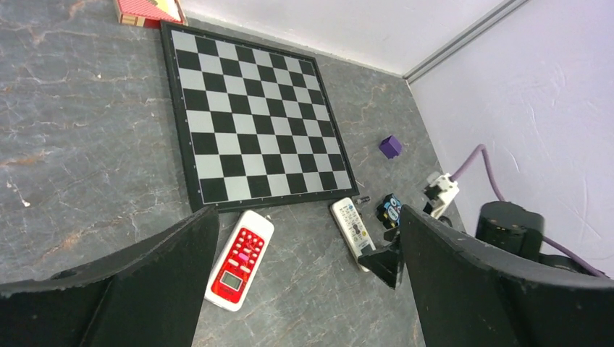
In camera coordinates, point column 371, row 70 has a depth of 85 cm.
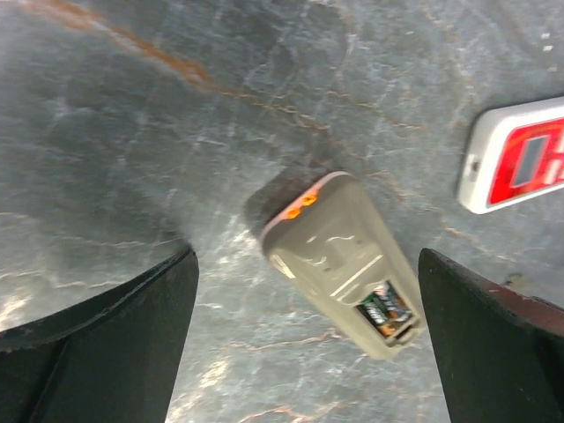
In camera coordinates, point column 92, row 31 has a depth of 11 cm.
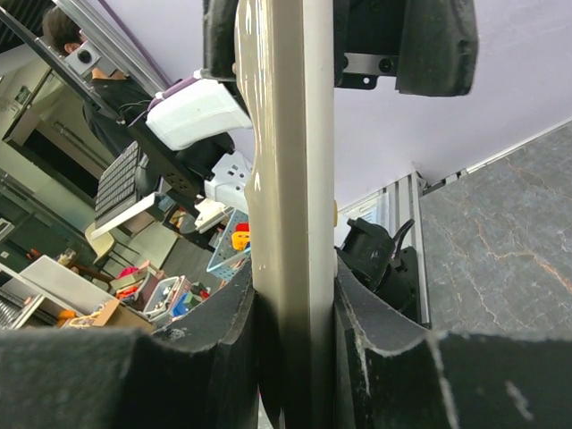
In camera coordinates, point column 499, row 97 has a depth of 65 cm.
